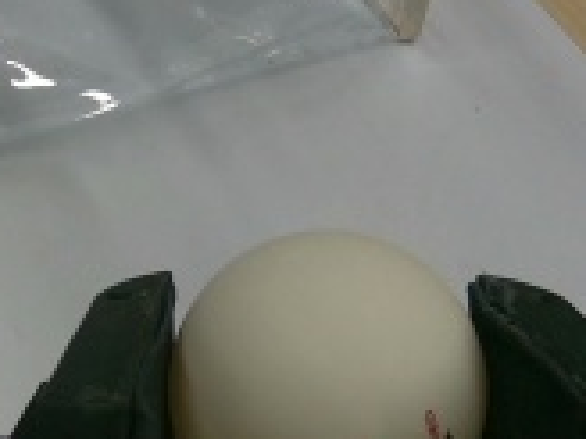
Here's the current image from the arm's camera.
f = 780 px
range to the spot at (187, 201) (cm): 27.3
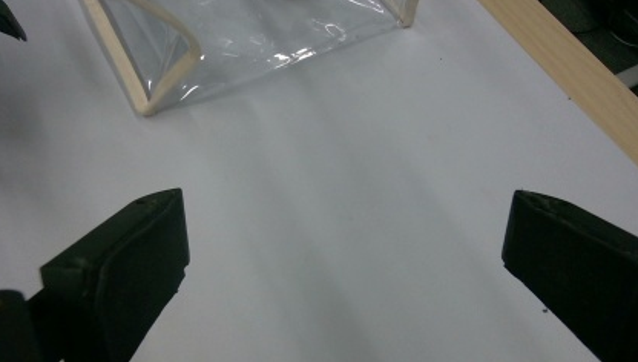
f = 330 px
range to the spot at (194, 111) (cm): 25.0
